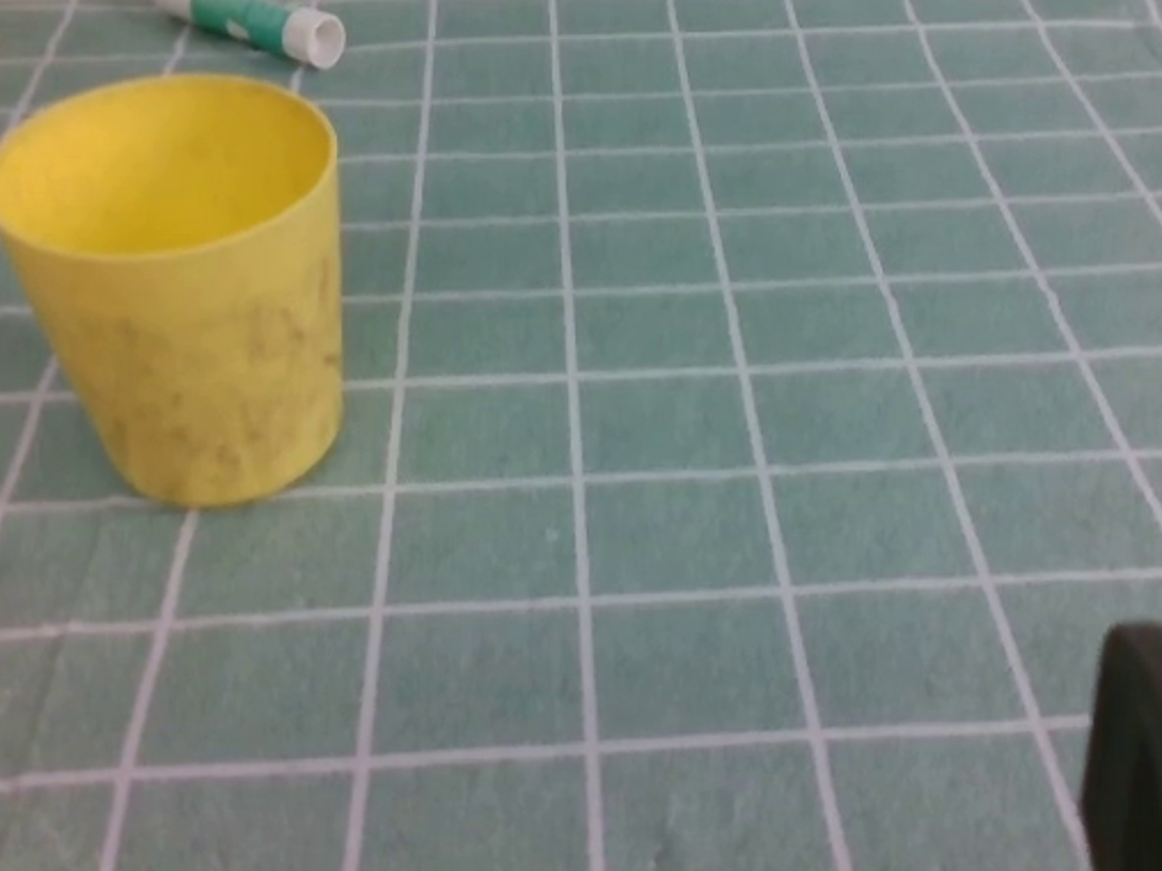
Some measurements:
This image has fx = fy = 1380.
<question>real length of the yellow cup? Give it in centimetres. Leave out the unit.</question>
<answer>10.8</answer>
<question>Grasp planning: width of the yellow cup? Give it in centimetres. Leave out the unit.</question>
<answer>7.1</answer>
